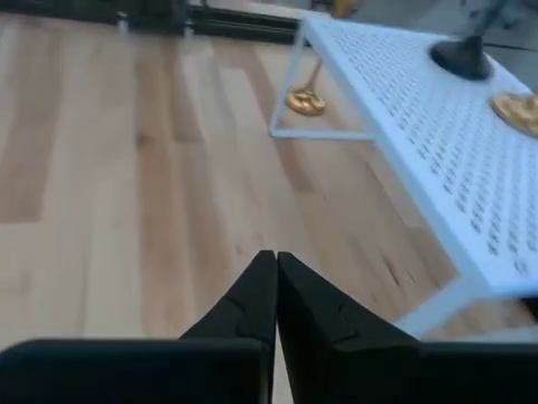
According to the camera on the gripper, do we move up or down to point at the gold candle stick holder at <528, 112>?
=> Up
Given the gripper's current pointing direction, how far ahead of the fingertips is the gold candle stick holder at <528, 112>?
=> 23.1 cm
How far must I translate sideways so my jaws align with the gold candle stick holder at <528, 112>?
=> Right: 24.0 cm
